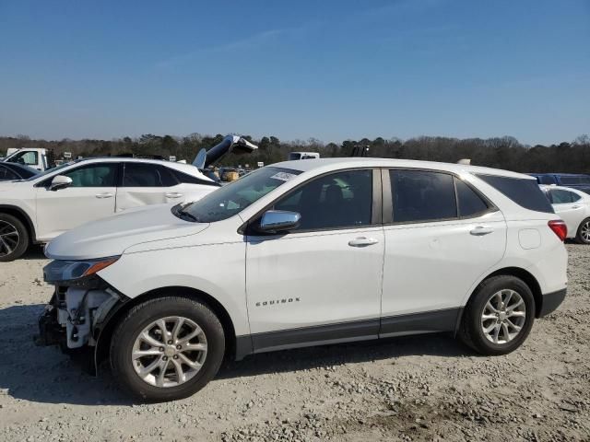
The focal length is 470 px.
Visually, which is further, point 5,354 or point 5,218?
point 5,218

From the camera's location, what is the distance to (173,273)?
320 centimetres

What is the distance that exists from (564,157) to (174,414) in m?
55.9

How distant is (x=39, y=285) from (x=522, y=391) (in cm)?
552

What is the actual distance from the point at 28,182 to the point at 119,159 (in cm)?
142

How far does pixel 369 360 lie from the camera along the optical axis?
4152 millimetres

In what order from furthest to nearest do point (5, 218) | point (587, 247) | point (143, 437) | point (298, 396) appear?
point (587, 247) → point (5, 218) → point (298, 396) → point (143, 437)

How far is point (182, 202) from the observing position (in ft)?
16.3

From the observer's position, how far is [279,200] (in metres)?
3.61

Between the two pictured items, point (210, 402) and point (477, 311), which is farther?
point (477, 311)

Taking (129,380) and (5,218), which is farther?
(5,218)

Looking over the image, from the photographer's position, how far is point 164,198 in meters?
7.86

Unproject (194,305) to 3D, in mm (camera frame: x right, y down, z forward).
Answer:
(-703, 593, 3289)

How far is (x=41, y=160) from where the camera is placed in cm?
2159

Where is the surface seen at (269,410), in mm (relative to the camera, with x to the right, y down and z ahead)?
(-178, 1334, 3295)

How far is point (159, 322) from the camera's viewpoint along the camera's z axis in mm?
3229

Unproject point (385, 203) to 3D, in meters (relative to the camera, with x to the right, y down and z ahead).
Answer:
(0.75, -0.15, 3.89)

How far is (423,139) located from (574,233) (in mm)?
39731

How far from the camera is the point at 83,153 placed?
51.3 metres

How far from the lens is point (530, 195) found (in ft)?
14.6

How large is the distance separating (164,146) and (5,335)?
142 feet

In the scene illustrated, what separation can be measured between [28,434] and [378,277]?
2620mm

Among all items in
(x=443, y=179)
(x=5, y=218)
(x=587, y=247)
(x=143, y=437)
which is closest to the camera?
(x=143, y=437)
